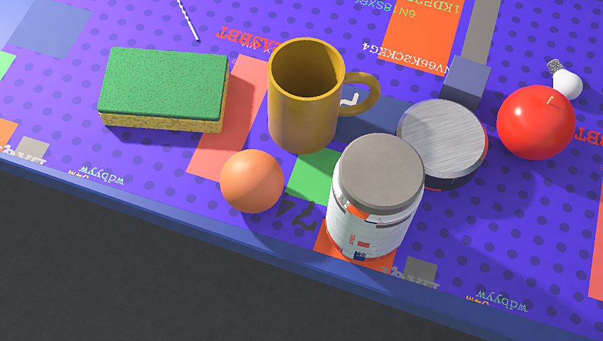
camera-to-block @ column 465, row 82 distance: 649 millimeters
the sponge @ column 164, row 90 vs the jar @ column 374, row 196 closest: the jar
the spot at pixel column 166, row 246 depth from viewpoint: 1556 millimeters
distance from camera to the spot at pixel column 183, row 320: 1478 millimeters
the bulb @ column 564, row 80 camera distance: 671 millimeters
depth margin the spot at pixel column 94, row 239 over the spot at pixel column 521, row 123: 945 millimeters
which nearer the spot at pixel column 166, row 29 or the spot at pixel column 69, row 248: the spot at pixel column 166, row 29
